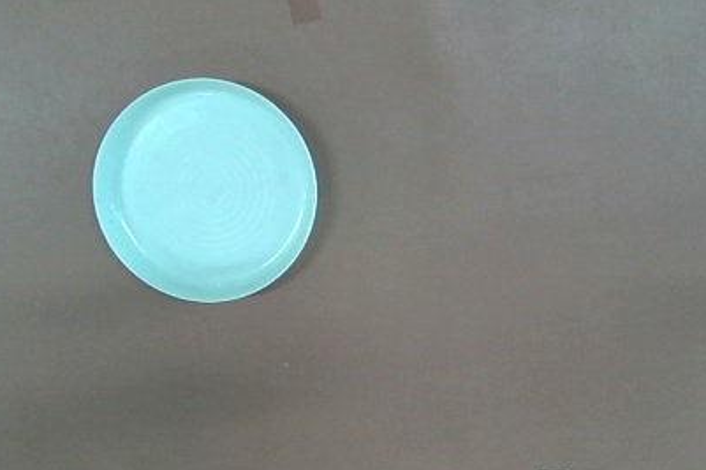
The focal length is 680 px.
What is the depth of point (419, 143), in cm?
56.8
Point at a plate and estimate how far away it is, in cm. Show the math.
Position in the image: (205, 173)
Edges: (205, 78), (205, 301)
Size in the image = 301 - 78 = 223 px
True size ≈ 18.6 cm
Distance = focal length · true size / size in the image = 680 · 18.6 / 223 = 56.7 cm
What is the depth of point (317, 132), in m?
0.567
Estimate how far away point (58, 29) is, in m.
0.555
